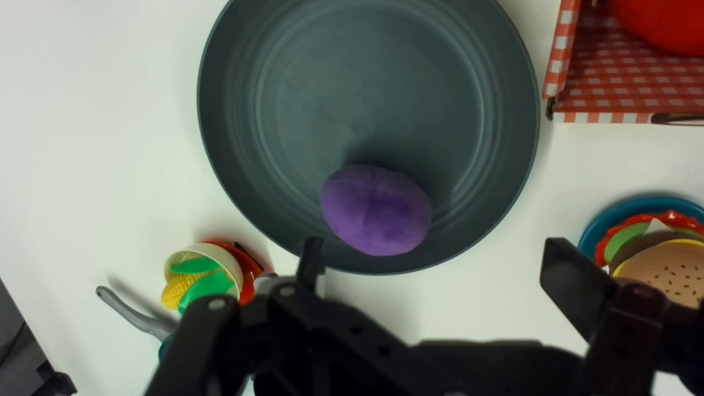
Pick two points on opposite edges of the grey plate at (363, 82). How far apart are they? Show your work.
True span ≈ 25.6 cm
Opposite edges: (202, 137), (539, 137)
Span in pixels = 539 − 202 = 337 px
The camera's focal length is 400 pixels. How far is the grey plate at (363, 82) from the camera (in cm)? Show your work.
Distance from the camera = focal length × true span ÷ span in pixels = 400 × 25.6 ÷ 337 = 30.4 cm
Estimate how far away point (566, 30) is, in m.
0.192
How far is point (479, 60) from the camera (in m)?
0.276
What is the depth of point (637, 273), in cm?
26.8
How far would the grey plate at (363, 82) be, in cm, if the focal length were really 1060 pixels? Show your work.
Distance from the camera = focal length × true span ÷ span in pixels = 1060 × 25.6 ÷ 337 = 80.5 cm
